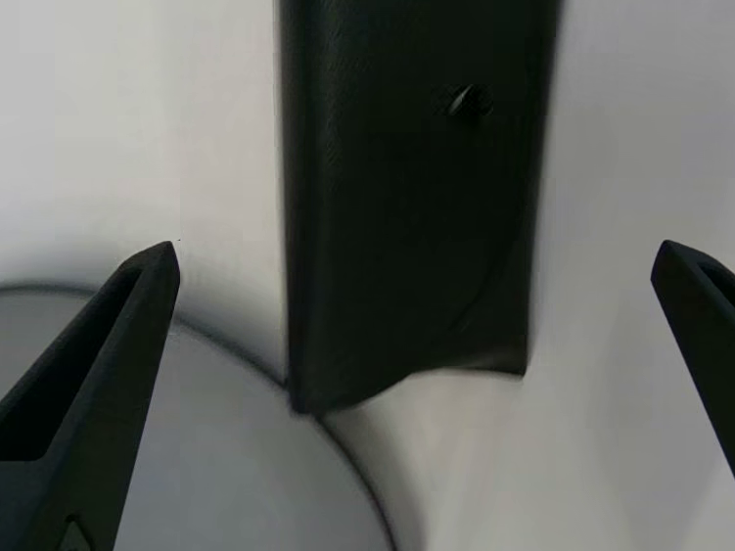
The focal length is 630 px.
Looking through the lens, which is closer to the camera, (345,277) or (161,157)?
(345,277)

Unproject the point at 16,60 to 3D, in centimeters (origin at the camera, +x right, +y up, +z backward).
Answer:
(-11.2, 6.8, -20.3)

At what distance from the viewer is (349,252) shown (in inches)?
6.47

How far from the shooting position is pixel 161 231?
212 millimetres

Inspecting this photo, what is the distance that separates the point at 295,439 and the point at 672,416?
0.123 m

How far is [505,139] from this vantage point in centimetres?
16.1

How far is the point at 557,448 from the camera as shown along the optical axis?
207 millimetres

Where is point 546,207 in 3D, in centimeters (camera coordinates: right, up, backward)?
(5.1, 1.9, -18.1)

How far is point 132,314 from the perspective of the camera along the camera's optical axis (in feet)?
0.319

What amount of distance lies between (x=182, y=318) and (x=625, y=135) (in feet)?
0.506

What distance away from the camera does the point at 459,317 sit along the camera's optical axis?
0.180m

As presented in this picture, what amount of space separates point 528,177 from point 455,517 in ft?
0.416

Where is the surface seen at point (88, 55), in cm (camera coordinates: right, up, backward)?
(-8.6, 6.8, -19.6)

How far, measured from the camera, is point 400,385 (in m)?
0.212

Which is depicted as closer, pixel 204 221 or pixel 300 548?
pixel 204 221

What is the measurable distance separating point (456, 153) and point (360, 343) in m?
0.057

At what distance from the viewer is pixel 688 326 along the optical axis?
0.363 ft

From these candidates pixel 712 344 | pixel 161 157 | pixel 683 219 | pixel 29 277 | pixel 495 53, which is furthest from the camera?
pixel 29 277

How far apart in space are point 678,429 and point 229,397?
0.147 metres

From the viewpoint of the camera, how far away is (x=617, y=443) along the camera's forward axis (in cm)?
20.2

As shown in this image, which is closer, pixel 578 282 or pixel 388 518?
pixel 578 282

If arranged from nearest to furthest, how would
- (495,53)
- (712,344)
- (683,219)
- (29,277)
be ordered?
(712,344)
(495,53)
(683,219)
(29,277)

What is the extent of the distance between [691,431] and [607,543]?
0.173ft
